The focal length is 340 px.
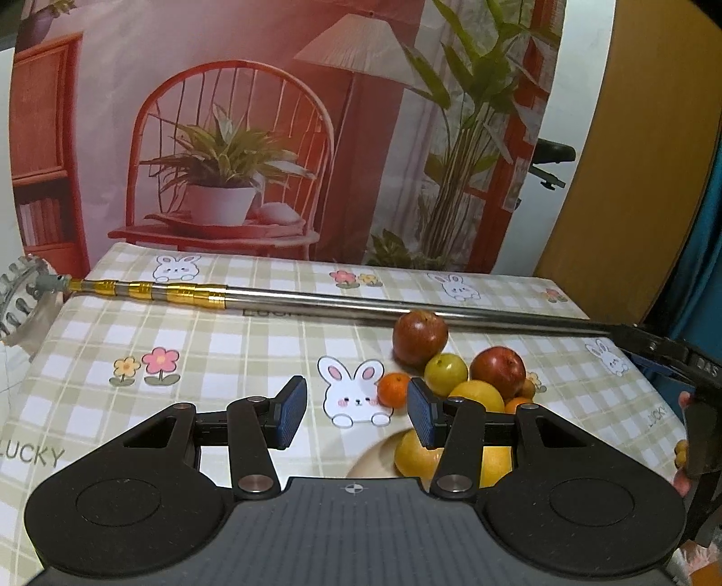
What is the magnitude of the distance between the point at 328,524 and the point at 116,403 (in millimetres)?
306

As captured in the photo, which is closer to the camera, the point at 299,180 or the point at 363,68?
the point at 363,68

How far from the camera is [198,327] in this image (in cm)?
36.5

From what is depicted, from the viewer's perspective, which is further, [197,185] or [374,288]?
[197,185]

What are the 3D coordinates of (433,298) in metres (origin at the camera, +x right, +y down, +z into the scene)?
(0.127, -0.009, 0.531)

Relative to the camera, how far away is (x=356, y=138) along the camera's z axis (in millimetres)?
616

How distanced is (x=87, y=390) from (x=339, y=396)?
0.263 m

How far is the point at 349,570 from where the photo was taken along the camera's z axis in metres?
0.039

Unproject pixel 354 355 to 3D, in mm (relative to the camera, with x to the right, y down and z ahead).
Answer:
(0, 59, 386)

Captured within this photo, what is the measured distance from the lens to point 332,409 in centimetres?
31.6

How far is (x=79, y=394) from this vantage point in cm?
24.2

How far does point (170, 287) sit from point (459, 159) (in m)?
0.645

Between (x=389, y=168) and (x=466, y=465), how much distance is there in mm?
692

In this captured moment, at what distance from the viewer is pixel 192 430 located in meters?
0.081

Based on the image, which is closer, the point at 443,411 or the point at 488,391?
the point at 443,411

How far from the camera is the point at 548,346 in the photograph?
1.562ft

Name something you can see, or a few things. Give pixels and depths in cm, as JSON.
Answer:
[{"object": "pole", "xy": [361, 302], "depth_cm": 43.0}]

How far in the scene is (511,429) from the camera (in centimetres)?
8.9
